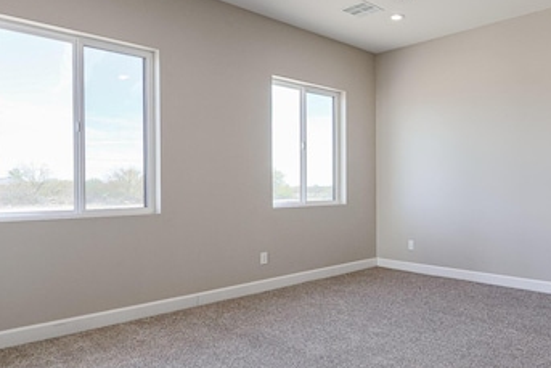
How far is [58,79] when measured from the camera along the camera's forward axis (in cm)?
398

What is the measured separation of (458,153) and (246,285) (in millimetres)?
2830

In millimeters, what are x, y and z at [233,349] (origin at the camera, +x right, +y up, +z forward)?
(-263, -1161, 3317)

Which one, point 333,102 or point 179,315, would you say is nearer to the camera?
point 179,315

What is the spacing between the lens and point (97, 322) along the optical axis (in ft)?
13.1

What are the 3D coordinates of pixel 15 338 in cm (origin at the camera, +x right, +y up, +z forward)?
(-177, -109, 365)

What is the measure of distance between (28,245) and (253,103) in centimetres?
237

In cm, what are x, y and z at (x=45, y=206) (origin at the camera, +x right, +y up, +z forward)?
(-168, -18, 390)

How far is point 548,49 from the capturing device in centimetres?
429

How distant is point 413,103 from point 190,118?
9.23ft

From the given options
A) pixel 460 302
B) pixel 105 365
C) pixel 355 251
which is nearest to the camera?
pixel 105 365

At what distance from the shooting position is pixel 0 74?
3.74 meters

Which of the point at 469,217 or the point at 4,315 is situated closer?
the point at 4,315

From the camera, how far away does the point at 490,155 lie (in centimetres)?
482

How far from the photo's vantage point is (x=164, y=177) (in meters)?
4.40

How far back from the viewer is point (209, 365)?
3.05 metres

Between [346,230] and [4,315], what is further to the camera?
[346,230]

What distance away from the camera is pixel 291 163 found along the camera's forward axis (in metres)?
5.52

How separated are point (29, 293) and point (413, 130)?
429 centimetres

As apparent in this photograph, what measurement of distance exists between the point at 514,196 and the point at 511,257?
2.21ft

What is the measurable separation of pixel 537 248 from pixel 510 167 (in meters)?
0.91

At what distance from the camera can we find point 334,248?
5.73 metres

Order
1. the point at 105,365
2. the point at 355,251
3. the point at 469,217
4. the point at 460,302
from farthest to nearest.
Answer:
1. the point at 355,251
2. the point at 469,217
3. the point at 460,302
4. the point at 105,365
